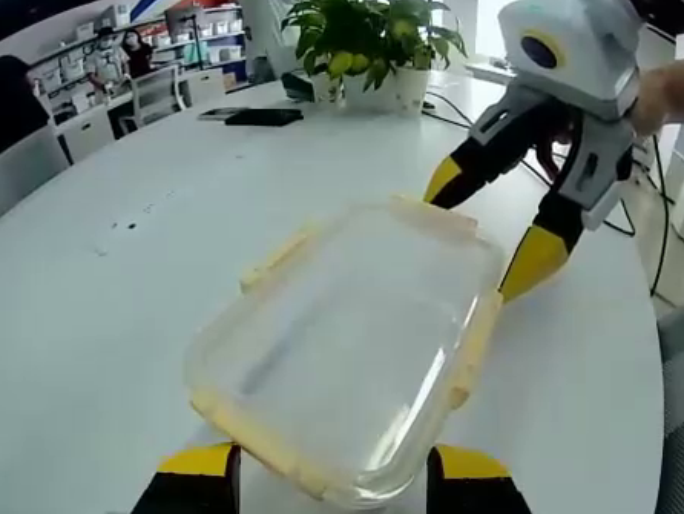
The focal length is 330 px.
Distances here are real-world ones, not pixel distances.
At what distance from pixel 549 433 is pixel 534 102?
0.213 metres

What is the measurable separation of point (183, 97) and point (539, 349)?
3386 millimetres

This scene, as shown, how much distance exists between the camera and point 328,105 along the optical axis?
712mm

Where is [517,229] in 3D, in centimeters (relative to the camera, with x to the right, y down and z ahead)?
(19.7, -3.6, 32.8)

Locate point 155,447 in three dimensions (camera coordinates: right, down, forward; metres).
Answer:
(-0.114, 0.112, 0.148)

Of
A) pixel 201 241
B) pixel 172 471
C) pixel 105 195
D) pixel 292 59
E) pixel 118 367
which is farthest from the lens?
pixel 292 59

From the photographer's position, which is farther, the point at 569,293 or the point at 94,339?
the point at 569,293

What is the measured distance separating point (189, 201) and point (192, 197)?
1.2cm

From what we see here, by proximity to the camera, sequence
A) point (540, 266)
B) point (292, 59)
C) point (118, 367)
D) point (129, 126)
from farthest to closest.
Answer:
point (129, 126), point (292, 59), point (118, 367), point (540, 266)

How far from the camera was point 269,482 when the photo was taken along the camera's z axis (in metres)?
0.138

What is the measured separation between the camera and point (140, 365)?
7.57 inches

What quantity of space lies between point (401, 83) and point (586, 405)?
0.656 meters

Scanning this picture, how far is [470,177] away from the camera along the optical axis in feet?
0.666

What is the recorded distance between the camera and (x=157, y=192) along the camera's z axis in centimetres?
40.4

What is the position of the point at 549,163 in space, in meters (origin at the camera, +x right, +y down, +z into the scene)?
(0.156, -0.076, 0.202)

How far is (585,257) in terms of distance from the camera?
29.5cm

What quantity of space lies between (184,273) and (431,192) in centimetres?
21.7

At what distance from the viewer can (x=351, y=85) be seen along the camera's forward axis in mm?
638

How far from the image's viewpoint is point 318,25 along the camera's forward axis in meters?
0.556

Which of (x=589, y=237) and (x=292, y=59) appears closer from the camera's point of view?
(x=589, y=237)

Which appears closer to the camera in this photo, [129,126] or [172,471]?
[172,471]

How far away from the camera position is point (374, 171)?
16.64 inches

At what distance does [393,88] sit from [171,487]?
72.3 centimetres
